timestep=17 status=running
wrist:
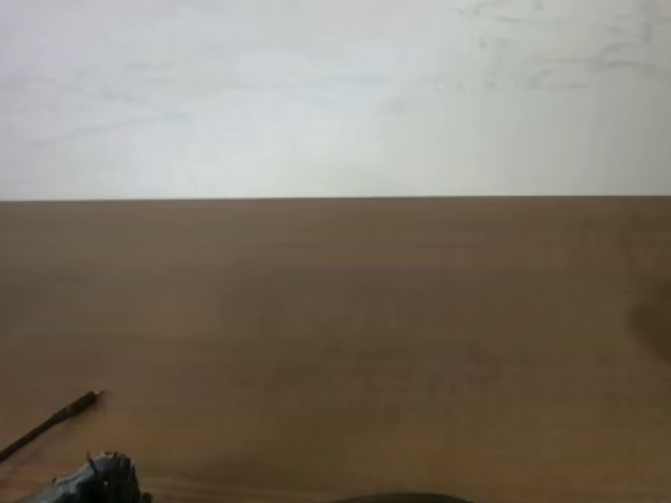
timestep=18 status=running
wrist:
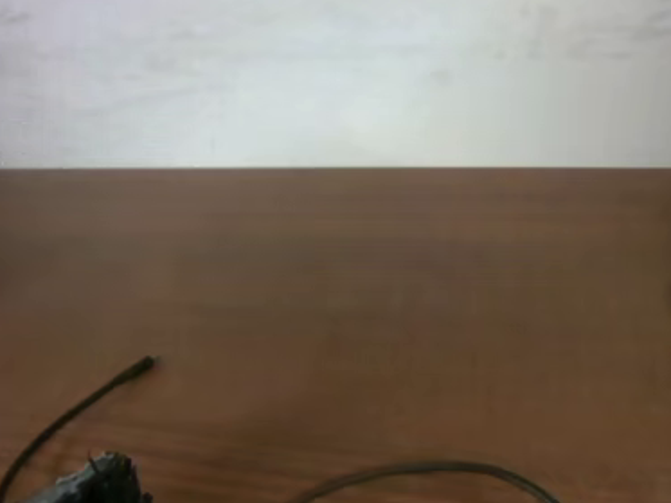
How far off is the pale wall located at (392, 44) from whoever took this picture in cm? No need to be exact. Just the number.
58

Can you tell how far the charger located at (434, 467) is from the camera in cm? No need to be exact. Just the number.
30

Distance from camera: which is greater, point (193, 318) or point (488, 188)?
point (488, 188)

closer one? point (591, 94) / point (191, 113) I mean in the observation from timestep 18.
point (591, 94)

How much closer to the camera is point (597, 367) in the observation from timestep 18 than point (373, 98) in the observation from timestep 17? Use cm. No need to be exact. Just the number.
25

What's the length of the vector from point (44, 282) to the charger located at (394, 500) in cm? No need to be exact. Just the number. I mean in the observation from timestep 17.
40

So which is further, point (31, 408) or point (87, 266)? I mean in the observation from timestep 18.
point (87, 266)

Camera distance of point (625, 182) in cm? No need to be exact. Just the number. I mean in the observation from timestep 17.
57

